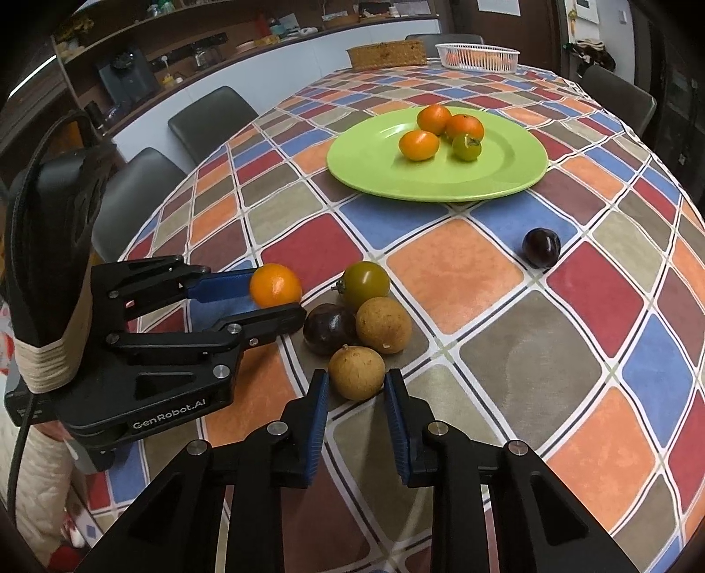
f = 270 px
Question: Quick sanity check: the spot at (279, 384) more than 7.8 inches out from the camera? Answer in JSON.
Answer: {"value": false}

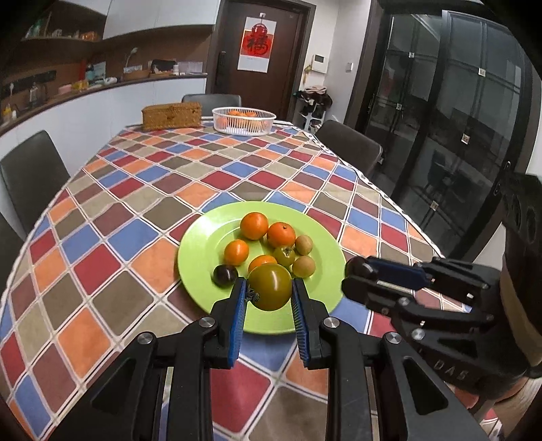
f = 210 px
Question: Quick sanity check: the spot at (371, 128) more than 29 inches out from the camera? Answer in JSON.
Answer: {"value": true}

